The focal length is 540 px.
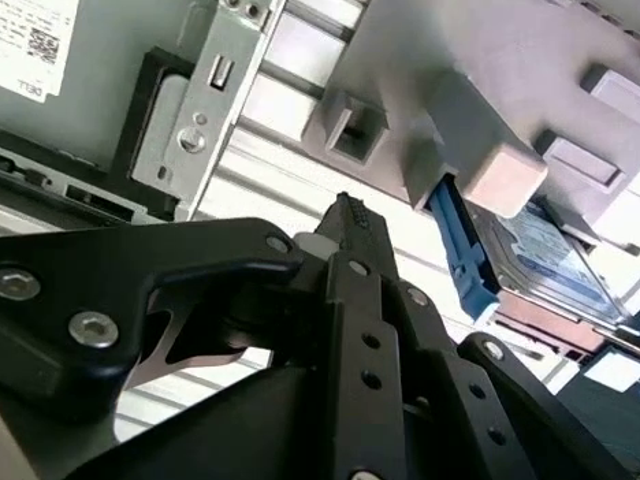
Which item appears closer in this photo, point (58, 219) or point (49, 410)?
point (49, 410)

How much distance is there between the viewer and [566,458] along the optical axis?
0.097m

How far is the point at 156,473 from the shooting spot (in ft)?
0.207

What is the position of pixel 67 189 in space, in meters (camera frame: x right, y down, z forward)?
(-0.097, -0.020, 0.209)

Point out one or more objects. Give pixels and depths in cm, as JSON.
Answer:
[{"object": "disk", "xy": [539, 250], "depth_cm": 30.1}]

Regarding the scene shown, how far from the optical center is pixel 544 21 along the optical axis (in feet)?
1.063

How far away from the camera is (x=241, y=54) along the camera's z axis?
18.0cm

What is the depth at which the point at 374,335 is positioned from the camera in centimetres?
9.9

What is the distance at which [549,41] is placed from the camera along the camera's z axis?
1.082 ft

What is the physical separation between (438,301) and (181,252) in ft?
1.186

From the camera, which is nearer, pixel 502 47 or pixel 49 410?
pixel 49 410

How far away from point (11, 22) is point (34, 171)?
5.2cm

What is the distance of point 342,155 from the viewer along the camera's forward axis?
329 mm

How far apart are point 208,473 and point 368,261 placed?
0.072 metres

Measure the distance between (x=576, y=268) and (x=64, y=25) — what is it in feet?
0.911

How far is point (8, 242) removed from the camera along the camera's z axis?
3.26 inches

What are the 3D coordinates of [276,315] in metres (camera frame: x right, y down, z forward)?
(-0.009, 0.016, 0.114)

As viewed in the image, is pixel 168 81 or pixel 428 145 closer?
pixel 168 81
